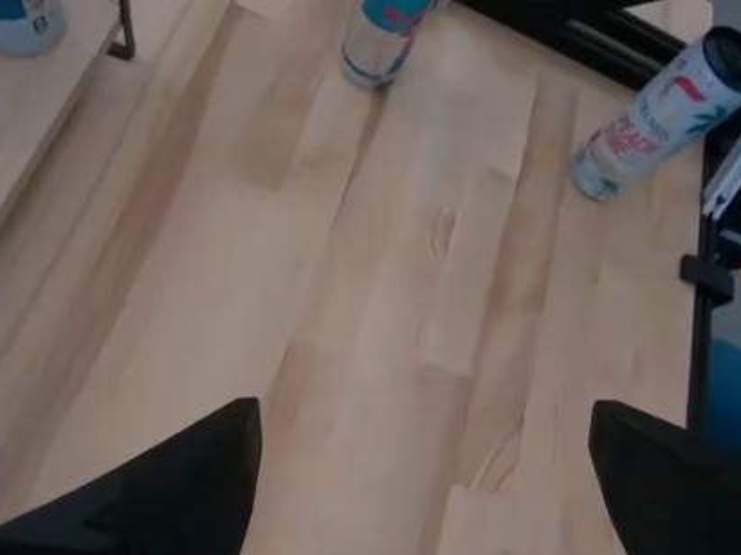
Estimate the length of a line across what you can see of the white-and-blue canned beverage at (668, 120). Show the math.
Physical size ≈ 5.6 cm
Edge pixels: (643, 88), (688, 144)
Size in the image = √((688 − 643)² + (144 − 88)²) = 72 px
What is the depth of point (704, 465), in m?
0.078
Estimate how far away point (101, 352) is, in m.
0.368
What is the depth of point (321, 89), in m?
0.475
